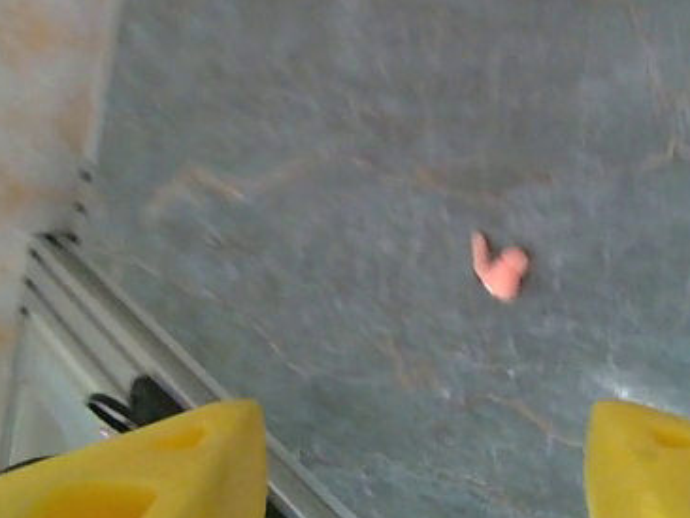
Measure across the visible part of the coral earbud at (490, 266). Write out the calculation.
Actual size ≈ 2.4 cm
Edges: (472, 259), (523, 278)
Apparent size = √((523 - 472)² + (278 - 259)²) = 54 px
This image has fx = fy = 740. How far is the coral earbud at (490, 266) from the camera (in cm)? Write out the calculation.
Distance from the camera = focal length · actual size / apparent size = 740 · 2.4 / 54 = 32.9 cm
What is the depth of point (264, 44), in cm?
43.5
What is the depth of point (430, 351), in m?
0.352
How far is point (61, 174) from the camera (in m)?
0.662
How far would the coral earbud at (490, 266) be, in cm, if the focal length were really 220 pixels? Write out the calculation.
Distance from the camera = focal length · actual size / apparent size = 220 · 2.4 / 54 = 9.8 cm
